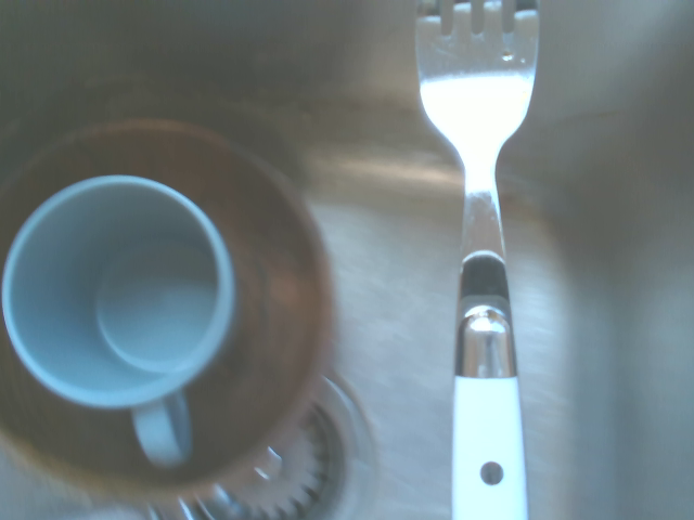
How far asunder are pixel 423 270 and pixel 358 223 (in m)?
0.040

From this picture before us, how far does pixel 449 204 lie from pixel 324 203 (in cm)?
6.2

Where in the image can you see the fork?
(478, 98)

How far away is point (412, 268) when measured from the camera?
0.321 meters

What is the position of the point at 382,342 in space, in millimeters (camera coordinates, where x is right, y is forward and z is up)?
(16, 312, -42)

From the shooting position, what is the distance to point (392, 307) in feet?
1.039

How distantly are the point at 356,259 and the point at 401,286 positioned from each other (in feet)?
0.085

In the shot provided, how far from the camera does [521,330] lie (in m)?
0.317

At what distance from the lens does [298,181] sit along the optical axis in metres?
0.329

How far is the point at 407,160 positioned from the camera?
335 millimetres

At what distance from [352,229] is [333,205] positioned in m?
0.016

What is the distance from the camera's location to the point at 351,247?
32.3 cm

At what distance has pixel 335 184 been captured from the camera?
0.330 meters

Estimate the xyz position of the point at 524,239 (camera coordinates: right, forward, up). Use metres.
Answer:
(0.088, 0.328, 0.007)

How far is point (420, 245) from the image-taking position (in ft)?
1.060
